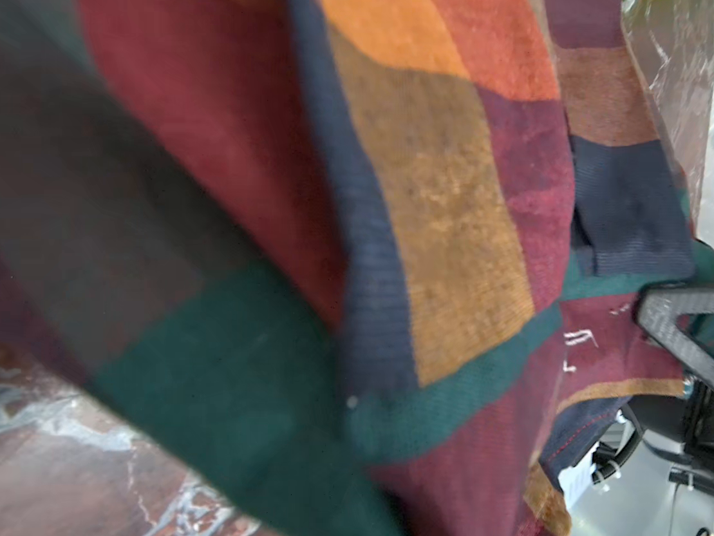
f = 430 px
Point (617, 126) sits 6.6 in from the camera.
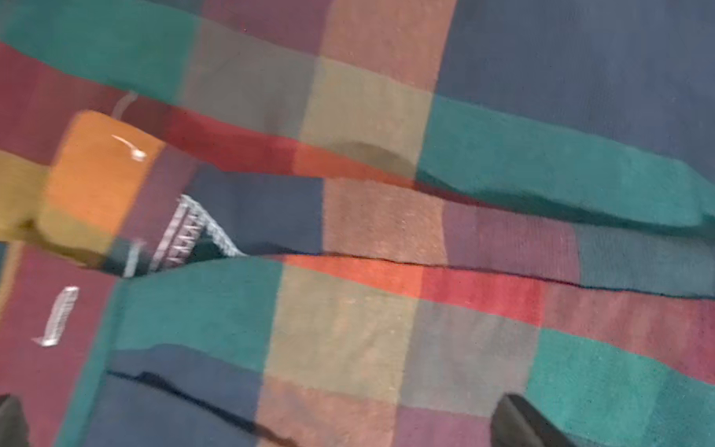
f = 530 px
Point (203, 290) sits 7.6 in from the camera.
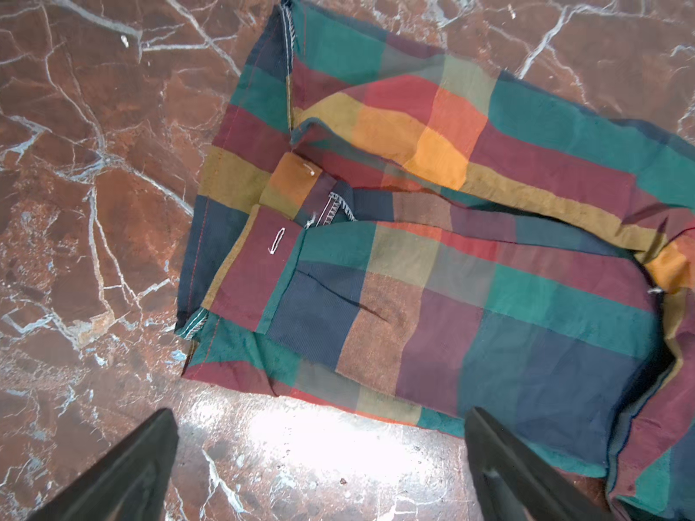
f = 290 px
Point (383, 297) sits 8.9 in from the camera.
